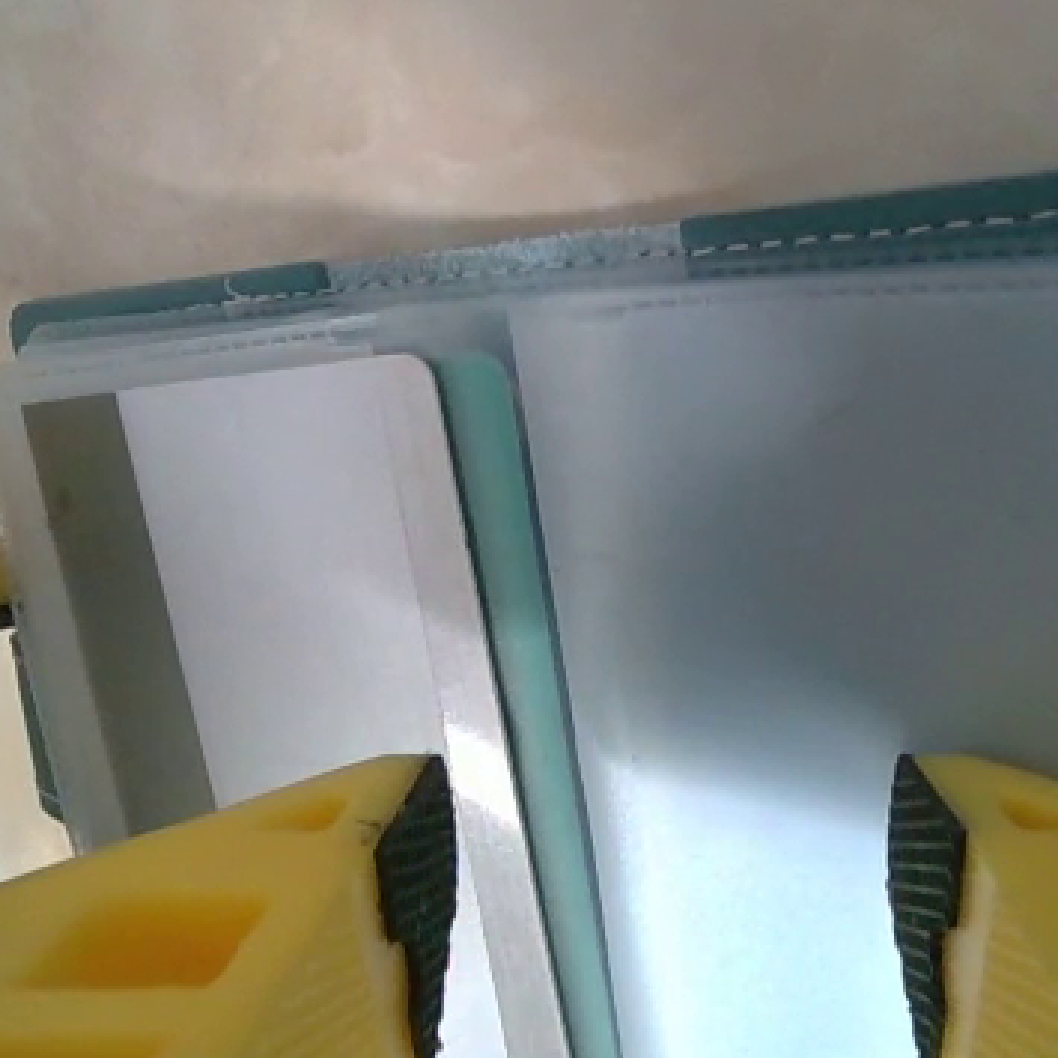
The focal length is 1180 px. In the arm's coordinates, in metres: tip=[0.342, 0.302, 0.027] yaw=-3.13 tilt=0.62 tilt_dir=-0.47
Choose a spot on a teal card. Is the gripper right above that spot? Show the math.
Teal card: pixel (496, 534)
Spot straight below the gripper: (723, 770)
Gap right in the image ~ -0.022 m
Gap up in the image ~ 0.018 m
Image right, in the arm's axes = (cos(yaw), sin(yaw)) = (cos(-3.13), sin(-3.13)) = (-1.000, -0.012)
Image up, in the arm's axes = (-sin(yaw), cos(yaw)) = (0.012, -1.000)
Move = gap right * image right + gap up * image up = -0.022 * (-1.000, -0.012) + 0.018 * (0.012, -1.000) = (0.022, -0.018) m
Goal = tip + move = (0.342, 0.302) + (0.022, -0.018) = (0.364, 0.284) m
Distance to move = sqrt(0.022**2 + (-0.018)**2) = 0.028 m
Lined up (within 0.02 m)? 0.028 >= 0.02, so no
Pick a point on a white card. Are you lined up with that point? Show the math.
White card: pixel (278, 567)
Spot straight below the gripper: (723, 770)
Gap right in the image ~ -0.043 m
Gap up in the image ~ 0.012 m
Image right, in the arm's axes = (cos(yaw), sin(yaw)) = (cos(-3.13), sin(-3.13)) = (-1.000, -0.012)
Image up, in the arm's axes = (-sin(yaw), cos(yaw)) = (0.012, -1.000)
Move = gap right * image right + gap up * image up = -0.043 * (-1.000, -0.012) + 0.012 * (0.012, -1.000) = (0.043, -0.011) m
Goal = tip + move = (0.342, 0.302) + (0.043, -0.011) = (0.385, 0.291) m
Distance to move = sqrt(0.043**2 + (-0.011)**2) = 0.044 m
Lined up (within 0.02 m)? 0.044 >= 0.02, so no
